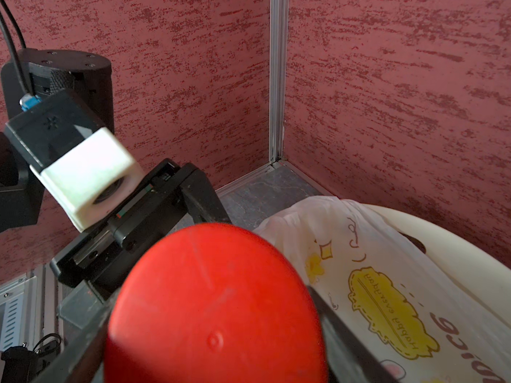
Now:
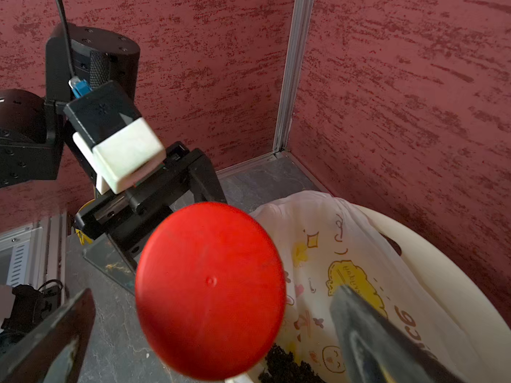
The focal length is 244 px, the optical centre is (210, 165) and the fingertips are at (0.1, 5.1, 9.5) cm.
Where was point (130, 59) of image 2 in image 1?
[100, 75]
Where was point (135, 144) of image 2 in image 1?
[96, 161]
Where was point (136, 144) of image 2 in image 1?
[98, 161]
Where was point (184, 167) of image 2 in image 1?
[176, 186]
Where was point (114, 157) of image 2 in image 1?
[69, 181]
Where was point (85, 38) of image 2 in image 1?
[45, 59]
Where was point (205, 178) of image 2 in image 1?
[200, 196]
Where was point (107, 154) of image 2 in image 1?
[60, 178]
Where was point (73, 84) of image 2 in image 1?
[24, 104]
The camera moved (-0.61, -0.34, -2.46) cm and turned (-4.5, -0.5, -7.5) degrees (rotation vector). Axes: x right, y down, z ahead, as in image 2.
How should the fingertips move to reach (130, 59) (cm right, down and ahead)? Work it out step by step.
Same point in image 1: (100, 75)
Lens distortion: small
With the camera's turn undone = (100, 75) rotated by (4.5, 0.5, 7.5) degrees = (113, 39)
Disparity in y = 39 - 59 = -20 px
Pixels from centre = 39 - 165 = -126 px
Depth = (focal length * move down - pixels from centre * move ahead) / disparity = (244 * (-0.34) - (-126) * (-2.46)) / (-20) = (-82.96 - 309.96) / (-20) = -392.92 / (-20) = 19.6 cm
Right of the camera ≈ -6.4 cm
Down from the camera ≈ -7.9 cm
From the fingertips = (right, down, depth) - fingertips = (-6.4, -7.9, 19.6) - (0.1, 5.1, 9.5) = (-6.5, -13.0, 10.1) cm
Between the fingers? no
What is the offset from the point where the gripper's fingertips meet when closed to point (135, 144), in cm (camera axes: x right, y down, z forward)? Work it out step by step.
Same point in image 1: (96, 161)
Lens distortion: small
With the camera's turn undone = (96, 161) rotated by (4.5, 0.5, 7.5) degrees = (101, 127)
Disparity in x = 101 - 135 = -34 px
Pixels from centre = 101 - 210 = -109 px
Depth = (focal length * move right - pixels from centre * move ahead) / disparity = (244 * (-0.61) - (-109) * (-2.46)) / (-34) = (-148.84 - 268.14) / (-34) = -416.98 / (-34) = 12.3 cm
Right of the camera = (x - centre x) * depth / focal length = (135 - 210) * 12.3 / 244 = -3.8 cm
Down from the camera = (y - centre y) * depth / focal length = (144 - 165) * 12.3 / 244 = -1.1 cm
From the fingertips = (right, down, depth) - fingertips = (-3.8, -1.1, 12.3) - (0.1, 5.1, 9.5) = (-3.9, -6.2, 2.8) cm
Between the fingers? no
